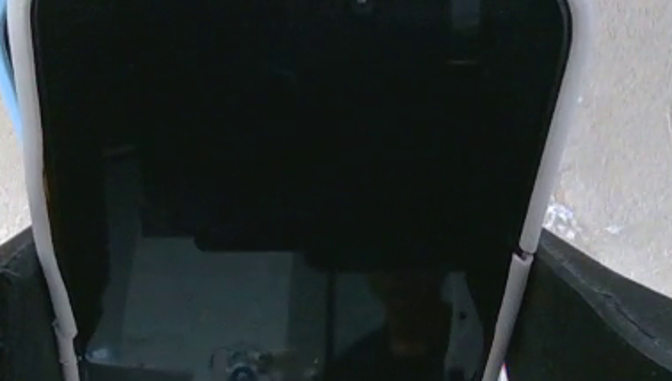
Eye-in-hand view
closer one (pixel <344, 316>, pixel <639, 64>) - pixel <344, 316>
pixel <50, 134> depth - 9.8 centimetres
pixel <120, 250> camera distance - 10.9 centimetres
